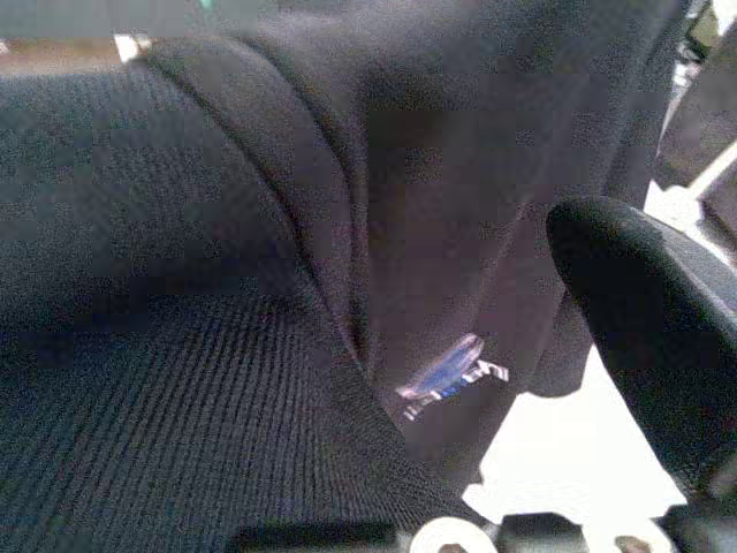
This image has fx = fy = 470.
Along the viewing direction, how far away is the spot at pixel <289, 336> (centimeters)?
About 7.5 cm
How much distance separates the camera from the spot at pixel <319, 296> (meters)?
About 0.080 m
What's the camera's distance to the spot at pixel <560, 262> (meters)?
About 0.101 m
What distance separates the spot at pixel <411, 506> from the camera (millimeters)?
About 64 mm
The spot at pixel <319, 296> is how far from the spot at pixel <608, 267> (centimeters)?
About 5.4 cm
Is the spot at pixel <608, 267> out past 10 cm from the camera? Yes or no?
No
